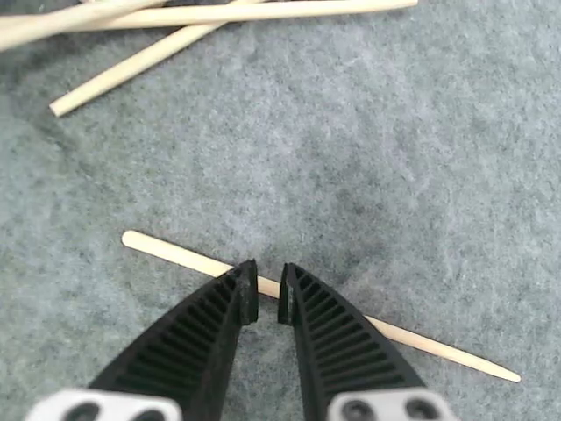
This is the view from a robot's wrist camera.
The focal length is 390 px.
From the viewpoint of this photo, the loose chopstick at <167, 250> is 136 mm away.
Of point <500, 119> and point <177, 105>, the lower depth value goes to point <177, 105>.
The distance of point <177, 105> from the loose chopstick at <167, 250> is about 54 mm.
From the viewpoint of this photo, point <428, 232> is 183 mm away.
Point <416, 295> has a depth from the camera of 176 mm.
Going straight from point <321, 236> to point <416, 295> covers 53 mm.
